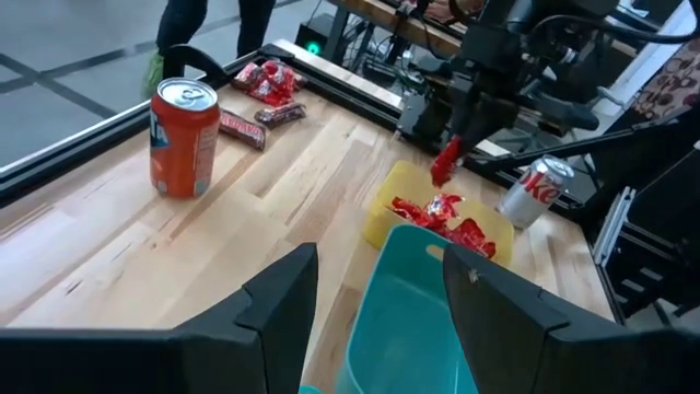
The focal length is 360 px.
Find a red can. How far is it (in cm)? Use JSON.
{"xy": [186, 114], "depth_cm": 33.5}
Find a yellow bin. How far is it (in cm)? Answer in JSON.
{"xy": [407, 184], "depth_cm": 51.5}
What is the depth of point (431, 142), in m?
0.70
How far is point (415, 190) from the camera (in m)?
0.52
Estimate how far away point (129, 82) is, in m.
1.97
